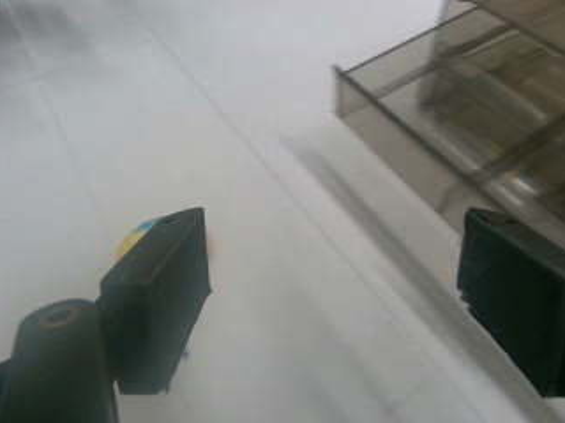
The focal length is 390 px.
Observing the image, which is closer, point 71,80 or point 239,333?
point 239,333

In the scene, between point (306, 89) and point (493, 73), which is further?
point (306, 89)

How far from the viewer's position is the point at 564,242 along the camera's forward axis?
0.185 m

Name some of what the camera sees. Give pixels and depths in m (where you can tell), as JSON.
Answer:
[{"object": "box", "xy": [546, 115], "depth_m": 0.175}, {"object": "badge", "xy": [136, 238]}]

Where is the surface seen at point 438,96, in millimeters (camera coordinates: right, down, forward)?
(95, -70, 229)

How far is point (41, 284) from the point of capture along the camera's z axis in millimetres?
187

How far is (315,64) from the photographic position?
0.914 feet

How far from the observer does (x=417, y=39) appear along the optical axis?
0.615 ft

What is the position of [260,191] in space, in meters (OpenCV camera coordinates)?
(-0.012, -0.011, 0.213)

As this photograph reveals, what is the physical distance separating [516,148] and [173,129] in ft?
0.652

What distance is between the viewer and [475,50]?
0.625 ft

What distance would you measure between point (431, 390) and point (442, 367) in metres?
0.011

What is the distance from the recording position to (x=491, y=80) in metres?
0.191

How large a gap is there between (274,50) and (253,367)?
0.229m

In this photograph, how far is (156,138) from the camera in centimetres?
24.2

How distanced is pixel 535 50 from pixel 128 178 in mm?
217

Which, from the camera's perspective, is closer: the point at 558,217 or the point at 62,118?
the point at 558,217

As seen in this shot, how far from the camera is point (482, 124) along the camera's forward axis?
209mm
